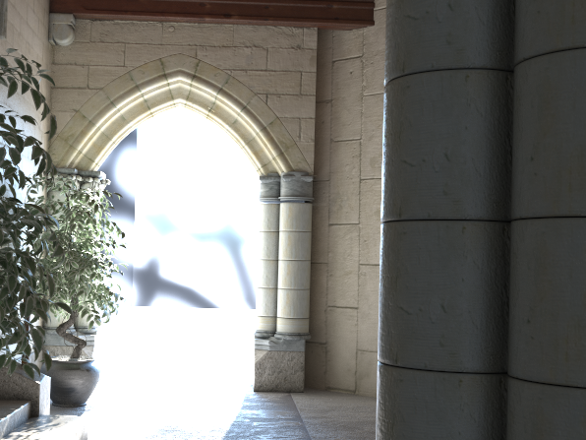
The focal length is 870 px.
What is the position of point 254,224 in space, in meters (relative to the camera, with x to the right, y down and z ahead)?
(-0.40, 0.05, 8.86)

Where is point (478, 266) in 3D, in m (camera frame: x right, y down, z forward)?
(0.28, 0.07, 1.33)

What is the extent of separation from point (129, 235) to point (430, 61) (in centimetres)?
763

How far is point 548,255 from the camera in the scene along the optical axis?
1.23m

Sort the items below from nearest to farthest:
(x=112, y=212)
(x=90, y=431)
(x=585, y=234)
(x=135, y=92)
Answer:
(x=585, y=234) < (x=90, y=431) < (x=135, y=92) < (x=112, y=212)

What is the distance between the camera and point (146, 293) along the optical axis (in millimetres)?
8734

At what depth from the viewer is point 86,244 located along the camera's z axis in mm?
5897

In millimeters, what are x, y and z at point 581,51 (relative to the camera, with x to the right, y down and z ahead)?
(395, -230, 1217)

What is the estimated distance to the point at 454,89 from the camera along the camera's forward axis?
1353 millimetres

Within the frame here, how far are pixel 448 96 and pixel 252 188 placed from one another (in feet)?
24.8

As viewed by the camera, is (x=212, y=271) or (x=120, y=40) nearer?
(x=120, y=40)

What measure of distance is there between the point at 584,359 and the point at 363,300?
5746 millimetres

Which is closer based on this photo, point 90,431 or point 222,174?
point 90,431

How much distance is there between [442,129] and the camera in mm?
1355

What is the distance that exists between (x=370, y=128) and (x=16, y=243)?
438 centimetres

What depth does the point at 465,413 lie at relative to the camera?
132 cm

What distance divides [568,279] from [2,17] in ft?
15.8

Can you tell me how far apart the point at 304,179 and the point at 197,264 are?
2.21 m

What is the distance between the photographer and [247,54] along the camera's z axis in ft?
23.2

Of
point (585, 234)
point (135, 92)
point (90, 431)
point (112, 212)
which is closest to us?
point (585, 234)

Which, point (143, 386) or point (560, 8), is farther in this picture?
point (143, 386)

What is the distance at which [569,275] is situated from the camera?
120 cm

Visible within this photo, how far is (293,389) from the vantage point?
691cm
